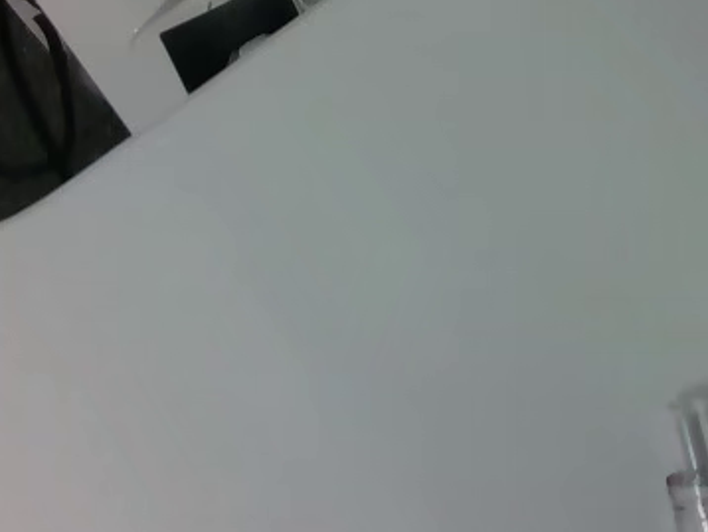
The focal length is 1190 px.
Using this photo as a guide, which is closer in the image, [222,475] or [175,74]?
[222,475]

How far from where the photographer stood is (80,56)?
734mm

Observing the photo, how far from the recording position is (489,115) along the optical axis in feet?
0.673

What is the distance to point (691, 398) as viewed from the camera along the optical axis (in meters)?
0.195

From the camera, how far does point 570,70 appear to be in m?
0.204

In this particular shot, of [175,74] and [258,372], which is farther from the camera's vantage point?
[175,74]

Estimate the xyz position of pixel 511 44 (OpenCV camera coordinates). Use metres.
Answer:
(0.027, -0.039, 0.206)

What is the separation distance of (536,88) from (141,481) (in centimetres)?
9.4

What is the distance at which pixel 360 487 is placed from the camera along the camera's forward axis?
0.201 m

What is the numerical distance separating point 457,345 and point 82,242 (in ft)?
0.221

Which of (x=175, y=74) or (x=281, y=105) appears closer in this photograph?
(x=281, y=105)

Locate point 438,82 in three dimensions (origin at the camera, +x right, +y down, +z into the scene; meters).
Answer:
(0.015, -0.032, 0.207)

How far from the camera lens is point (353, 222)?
0.677 feet

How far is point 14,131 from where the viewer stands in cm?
99.1

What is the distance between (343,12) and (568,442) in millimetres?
84

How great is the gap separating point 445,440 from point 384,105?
0.058 metres

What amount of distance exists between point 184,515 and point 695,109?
11.0 cm

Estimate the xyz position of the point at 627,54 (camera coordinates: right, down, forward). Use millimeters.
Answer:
(47, -37, 203)

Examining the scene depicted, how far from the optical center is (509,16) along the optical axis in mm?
207

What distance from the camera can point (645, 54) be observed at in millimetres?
202
